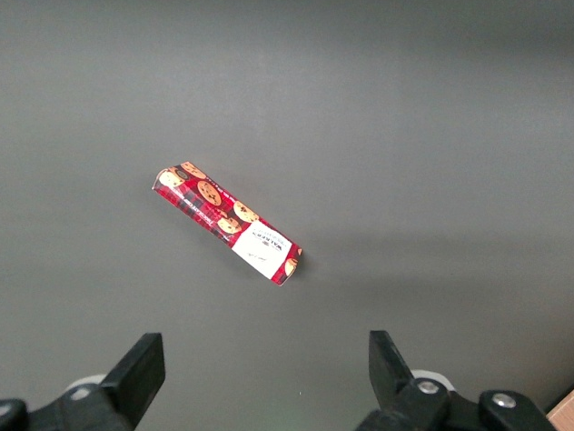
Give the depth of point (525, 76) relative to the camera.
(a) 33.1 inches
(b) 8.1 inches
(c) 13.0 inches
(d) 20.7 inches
(d) 20.7 inches
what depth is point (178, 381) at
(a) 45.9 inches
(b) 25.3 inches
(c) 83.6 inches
(b) 25.3 inches
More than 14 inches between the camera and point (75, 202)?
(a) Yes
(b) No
(a) Yes
